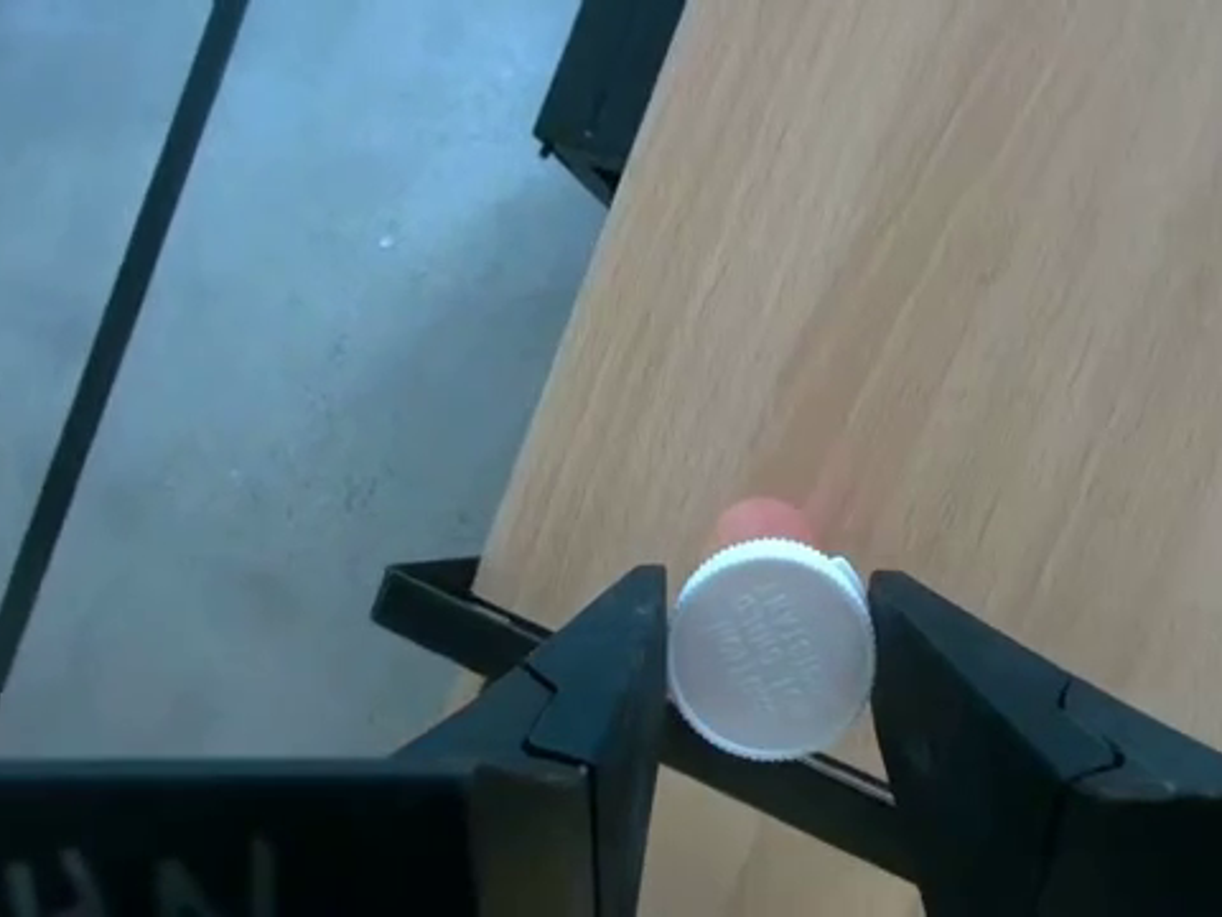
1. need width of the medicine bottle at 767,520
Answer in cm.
2.4
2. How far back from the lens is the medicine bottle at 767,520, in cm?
16.4
